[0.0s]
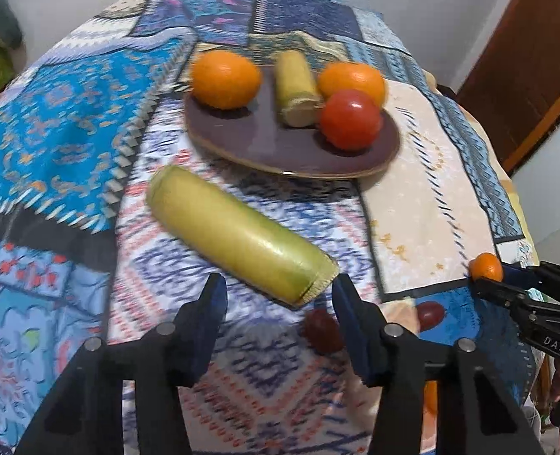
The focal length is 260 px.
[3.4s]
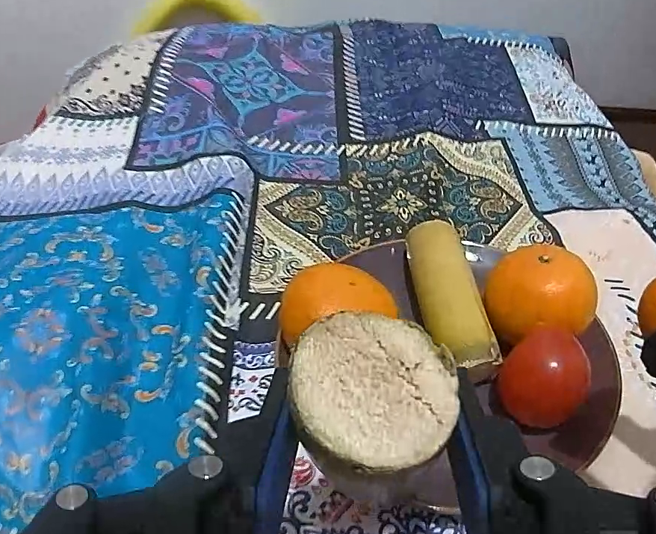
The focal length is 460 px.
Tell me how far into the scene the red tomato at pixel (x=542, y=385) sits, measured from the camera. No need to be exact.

192 millimetres

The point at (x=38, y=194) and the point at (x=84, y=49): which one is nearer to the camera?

the point at (x=38, y=194)

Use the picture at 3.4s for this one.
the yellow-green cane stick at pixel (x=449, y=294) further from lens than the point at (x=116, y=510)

yes

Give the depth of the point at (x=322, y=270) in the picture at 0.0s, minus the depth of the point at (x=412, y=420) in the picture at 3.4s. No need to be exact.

34 millimetres

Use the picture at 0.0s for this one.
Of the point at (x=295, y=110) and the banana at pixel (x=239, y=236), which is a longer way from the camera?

the point at (x=295, y=110)

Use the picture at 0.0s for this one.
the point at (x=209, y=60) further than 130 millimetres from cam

yes

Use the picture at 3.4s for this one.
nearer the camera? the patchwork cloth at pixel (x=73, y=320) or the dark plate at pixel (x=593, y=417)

the dark plate

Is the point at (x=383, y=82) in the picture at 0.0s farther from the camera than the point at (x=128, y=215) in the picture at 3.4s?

no

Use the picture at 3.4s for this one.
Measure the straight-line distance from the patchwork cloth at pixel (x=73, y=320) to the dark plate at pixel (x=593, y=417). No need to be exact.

292 millimetres

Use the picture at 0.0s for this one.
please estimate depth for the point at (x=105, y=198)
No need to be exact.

148 millimetres

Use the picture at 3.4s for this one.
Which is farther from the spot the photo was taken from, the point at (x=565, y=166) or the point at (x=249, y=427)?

the point at (x=565, y=166)

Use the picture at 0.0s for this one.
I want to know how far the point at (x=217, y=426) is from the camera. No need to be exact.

102 millimetres

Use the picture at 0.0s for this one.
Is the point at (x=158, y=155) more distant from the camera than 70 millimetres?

yes

